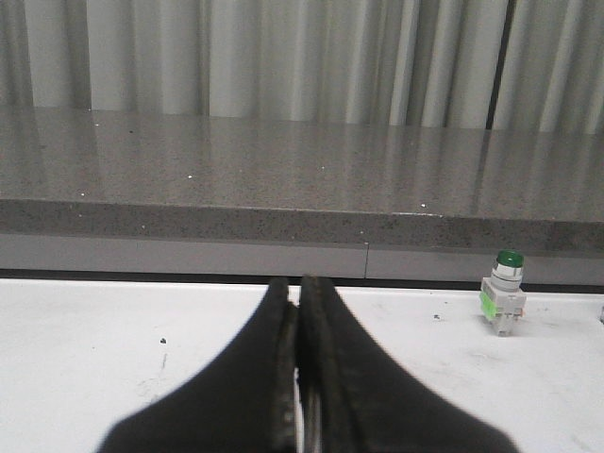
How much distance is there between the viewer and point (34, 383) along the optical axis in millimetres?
373

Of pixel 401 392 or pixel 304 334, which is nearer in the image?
pixel 401 392

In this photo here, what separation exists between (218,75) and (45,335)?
77.0 centimetres

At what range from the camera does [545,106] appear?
1.121 meters

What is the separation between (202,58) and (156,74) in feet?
0.374

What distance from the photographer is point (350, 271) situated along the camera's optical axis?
0.554 metres

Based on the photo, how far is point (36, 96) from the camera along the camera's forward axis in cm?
107.9

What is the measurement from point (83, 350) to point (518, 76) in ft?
3.534

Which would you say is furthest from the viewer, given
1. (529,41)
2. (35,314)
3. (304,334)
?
(529,41)

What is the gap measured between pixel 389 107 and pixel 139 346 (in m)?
0.872

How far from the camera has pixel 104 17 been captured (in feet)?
3.395

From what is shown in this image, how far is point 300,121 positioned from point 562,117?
0.648 metres

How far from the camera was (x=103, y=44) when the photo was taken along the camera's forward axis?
3.458 ft

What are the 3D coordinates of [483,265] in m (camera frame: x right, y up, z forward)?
(0.215, -0.071, 0.552)

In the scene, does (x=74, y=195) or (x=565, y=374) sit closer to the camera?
(x=565, y=374)

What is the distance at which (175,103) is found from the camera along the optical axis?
1.102 metres

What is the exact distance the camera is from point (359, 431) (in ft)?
0.198

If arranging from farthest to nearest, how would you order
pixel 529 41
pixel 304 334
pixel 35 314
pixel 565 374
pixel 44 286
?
pixel 529 41 → pixel 44 286 → pixel 35 314 → pixel 565 374 → pixel 304 334

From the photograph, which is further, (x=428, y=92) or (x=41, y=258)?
(x=428, y=92)

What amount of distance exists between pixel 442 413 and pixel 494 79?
117.8 cm

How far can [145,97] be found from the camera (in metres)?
1.118

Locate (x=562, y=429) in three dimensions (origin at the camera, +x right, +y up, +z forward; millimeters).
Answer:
(199, -171, 355)

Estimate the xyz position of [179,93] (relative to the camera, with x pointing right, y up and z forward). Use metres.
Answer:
(-0.291, 0.264, 1.099)
